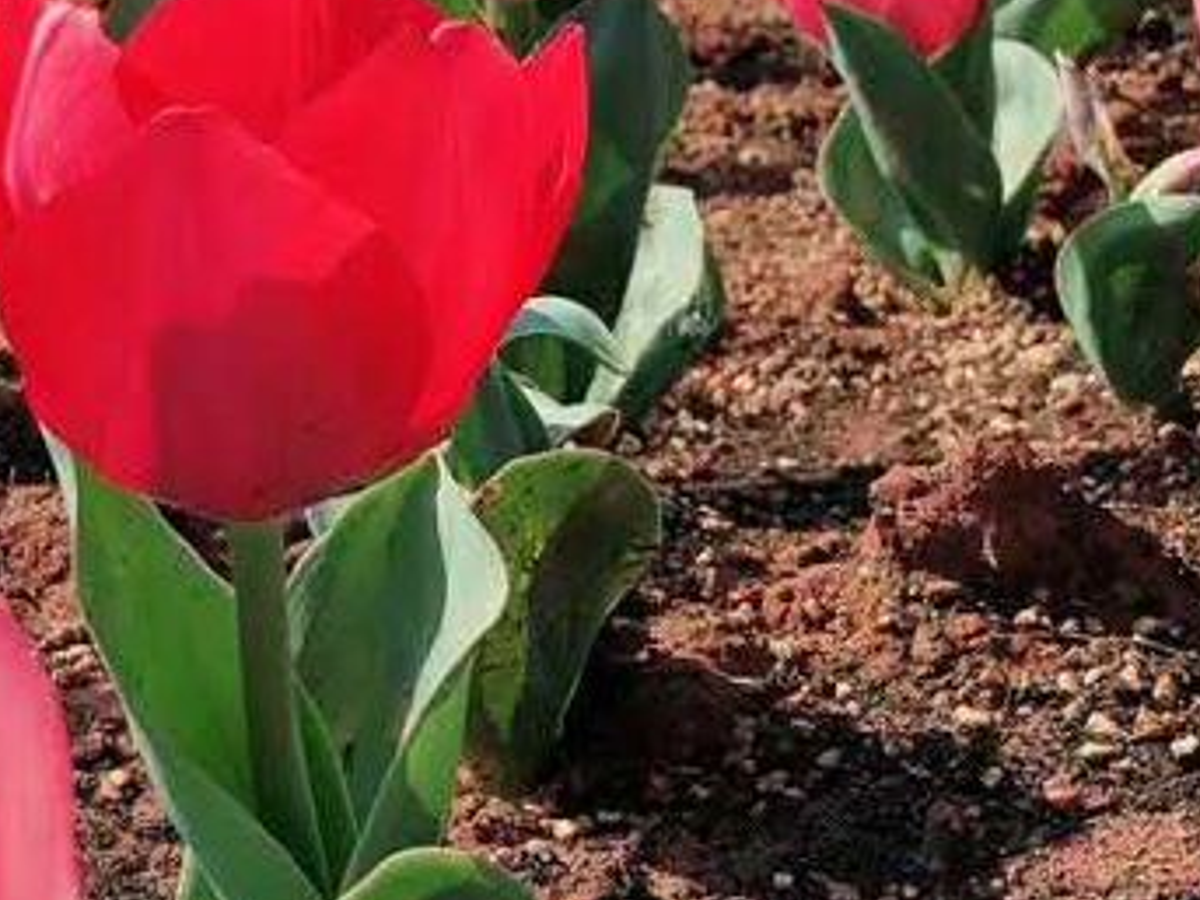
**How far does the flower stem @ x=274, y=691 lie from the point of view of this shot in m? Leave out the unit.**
0.454

